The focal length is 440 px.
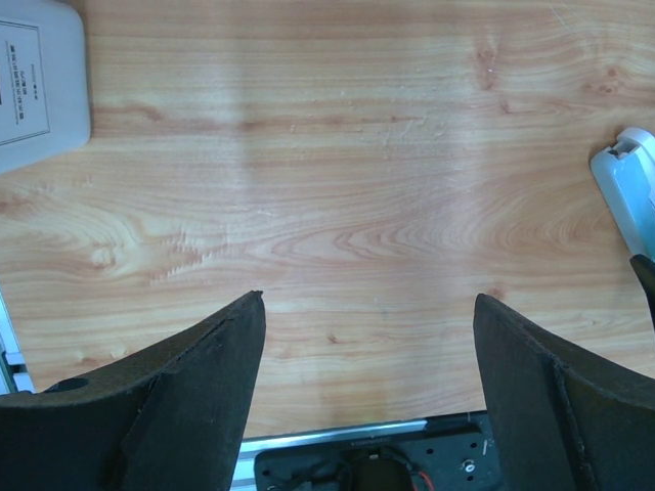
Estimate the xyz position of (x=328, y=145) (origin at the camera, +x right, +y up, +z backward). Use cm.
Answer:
(0.1, 6.5, -29.0)

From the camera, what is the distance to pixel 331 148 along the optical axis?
291mm

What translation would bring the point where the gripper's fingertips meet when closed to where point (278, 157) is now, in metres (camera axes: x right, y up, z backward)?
(-0.044, 0.076, -0.142)

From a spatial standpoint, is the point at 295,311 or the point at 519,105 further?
the point at 295,311

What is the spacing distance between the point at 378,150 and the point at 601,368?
9.11 inches

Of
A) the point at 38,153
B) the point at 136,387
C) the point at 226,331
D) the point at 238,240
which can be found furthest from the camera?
the point at 238,240

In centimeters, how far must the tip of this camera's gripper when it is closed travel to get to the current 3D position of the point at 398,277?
18.4

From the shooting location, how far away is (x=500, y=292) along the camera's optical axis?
338mm

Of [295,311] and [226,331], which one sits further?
[295,311]

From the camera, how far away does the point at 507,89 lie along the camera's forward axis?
283 millimetres

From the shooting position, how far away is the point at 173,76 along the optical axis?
0.888ft

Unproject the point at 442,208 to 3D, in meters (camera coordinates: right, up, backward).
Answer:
(0.083, 0.027, -0.310)

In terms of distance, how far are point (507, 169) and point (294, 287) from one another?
17.4 centimetres

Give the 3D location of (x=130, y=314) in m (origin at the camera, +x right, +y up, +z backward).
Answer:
(-0.137, -0.049, -0.324)

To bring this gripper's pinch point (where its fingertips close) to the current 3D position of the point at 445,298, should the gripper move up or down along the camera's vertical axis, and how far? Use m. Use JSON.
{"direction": "down", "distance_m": 0.022}

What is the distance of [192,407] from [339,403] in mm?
293

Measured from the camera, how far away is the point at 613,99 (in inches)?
11.39

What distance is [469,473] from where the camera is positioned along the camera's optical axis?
39.4 cm

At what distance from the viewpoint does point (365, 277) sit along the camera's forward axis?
326 millimetres

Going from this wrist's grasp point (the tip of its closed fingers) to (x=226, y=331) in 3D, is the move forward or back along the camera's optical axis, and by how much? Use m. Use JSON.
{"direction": "back", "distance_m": 0.037}

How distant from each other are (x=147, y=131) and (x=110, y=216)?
0.202 feet

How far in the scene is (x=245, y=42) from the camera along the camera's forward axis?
0.266 metres

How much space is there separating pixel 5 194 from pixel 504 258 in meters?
0.336

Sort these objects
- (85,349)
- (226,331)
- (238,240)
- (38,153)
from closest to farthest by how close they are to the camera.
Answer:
1. (226,331)
2. (38,153)
3. (238,240)
4. (85,349)

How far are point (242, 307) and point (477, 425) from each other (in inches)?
13.17

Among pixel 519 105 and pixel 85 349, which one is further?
pixel 85 349

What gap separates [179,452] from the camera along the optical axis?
0.283 ft
